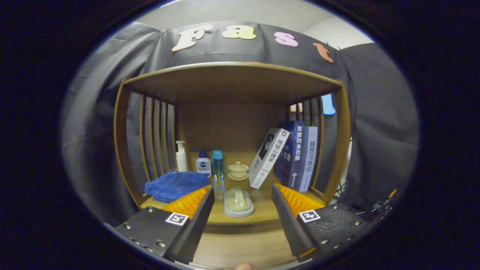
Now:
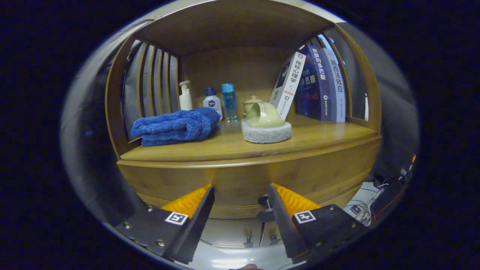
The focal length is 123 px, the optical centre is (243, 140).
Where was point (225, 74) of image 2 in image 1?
[218, 129]
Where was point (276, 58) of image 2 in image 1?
[266, 118]
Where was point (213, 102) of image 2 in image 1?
[204, 164]
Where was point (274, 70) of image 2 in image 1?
[262, 131]
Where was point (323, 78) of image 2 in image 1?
[297, 158]
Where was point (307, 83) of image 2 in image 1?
[284, 158]
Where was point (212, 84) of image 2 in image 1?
[204, 138]
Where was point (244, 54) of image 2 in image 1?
[237, 112]
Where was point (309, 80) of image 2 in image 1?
[286, 156]
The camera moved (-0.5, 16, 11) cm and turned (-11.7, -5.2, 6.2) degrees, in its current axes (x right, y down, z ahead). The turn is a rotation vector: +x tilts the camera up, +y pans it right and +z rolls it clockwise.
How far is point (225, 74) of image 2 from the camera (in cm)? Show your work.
In image 1: (218, 129)
Lens distortion: too large to triangulate
Estimated depth ≈ 41.6 cm
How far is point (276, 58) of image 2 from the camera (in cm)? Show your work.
In image 1: (266, 118)
Lens distortion: too large to triangulate
Estimated depth ≈ 39.3 cm
